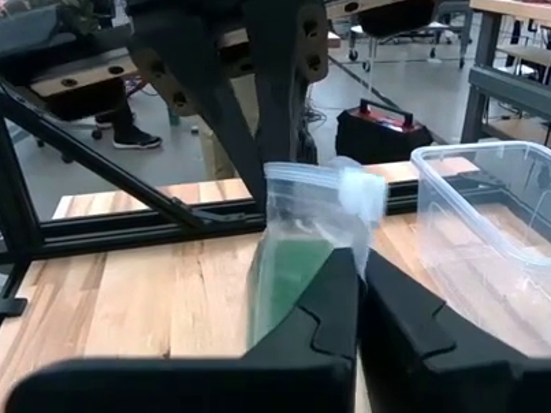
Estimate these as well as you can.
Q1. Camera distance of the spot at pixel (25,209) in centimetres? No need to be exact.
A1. 60 centimeters.

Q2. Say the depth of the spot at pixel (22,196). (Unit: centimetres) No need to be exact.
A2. 60 centimeters.

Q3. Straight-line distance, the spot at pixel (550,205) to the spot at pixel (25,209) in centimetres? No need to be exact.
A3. 69 centimeters.

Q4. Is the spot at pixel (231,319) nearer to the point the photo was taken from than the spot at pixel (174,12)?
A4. No.

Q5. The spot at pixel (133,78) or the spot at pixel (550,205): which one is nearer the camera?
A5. The spot at pixel (133,78).

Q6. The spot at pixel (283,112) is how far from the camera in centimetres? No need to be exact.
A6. 16 centimeters.

